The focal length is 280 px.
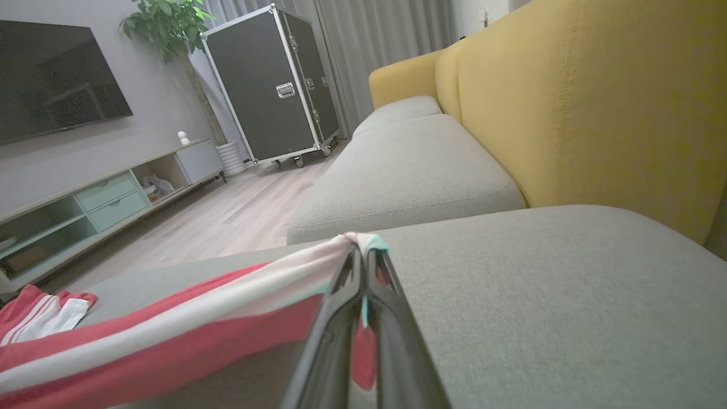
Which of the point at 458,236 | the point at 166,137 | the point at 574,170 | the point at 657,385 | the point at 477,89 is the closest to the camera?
the point at 657,385

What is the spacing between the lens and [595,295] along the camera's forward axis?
0.249 m

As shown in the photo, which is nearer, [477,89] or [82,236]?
[477,89]

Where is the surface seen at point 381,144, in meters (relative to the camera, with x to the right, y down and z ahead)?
(0.068, -0.222, 1.088)

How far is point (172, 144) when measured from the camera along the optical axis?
2875 millimetres

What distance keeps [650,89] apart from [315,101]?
8.794 feet

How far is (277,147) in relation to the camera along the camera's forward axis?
2.761m

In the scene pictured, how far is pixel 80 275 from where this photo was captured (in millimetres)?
1700

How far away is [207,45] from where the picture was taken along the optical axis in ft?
8.073

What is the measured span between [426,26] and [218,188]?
9.206ft

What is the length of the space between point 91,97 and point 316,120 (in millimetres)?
1734

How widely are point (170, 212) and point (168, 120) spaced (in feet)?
3.282

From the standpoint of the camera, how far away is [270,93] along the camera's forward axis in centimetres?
256.6

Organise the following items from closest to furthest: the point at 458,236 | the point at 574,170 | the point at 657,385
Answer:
the point at 657,385
the point at 458,236
the point at 574,170

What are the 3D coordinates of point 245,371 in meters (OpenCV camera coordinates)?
(-0.111, 0.157, 0.252)

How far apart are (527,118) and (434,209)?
0.254 meters

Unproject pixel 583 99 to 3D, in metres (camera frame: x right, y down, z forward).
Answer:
(0.347, -0.165, 0.454)

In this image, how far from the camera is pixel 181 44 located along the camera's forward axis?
9.759 ft

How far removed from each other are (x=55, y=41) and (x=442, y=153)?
9.268 ft

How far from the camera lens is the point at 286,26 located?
241.4 cm

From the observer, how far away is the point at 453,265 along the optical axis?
33.3cm

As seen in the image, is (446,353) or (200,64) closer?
(446,353)

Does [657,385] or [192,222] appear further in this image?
[192,222]
